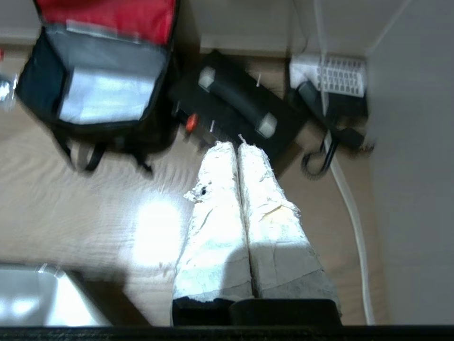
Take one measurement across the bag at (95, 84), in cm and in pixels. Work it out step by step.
Actual size ≈ 30.8 cm
Endpoints: (18, 83), (169, 86)
Apparent size = √((169 - 18)² + (86 - 83)²) = 151 px
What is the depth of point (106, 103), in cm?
78.7
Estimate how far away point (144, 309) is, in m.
0.661
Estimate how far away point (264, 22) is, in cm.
70.4
